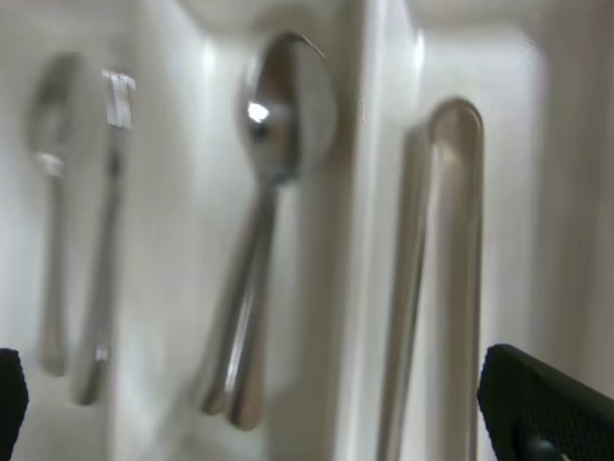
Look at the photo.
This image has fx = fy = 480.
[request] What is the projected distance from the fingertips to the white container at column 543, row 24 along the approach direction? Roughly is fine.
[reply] 14 cm
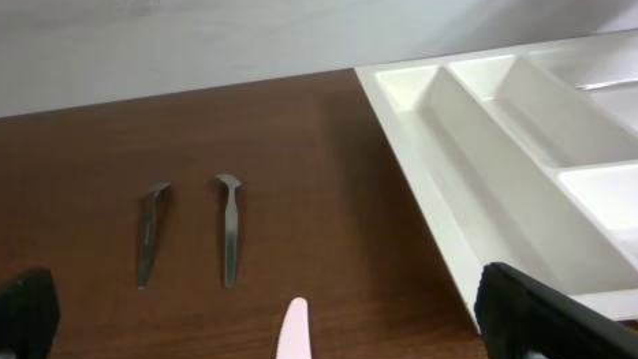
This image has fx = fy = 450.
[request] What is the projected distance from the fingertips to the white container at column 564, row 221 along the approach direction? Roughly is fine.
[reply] 16 cm
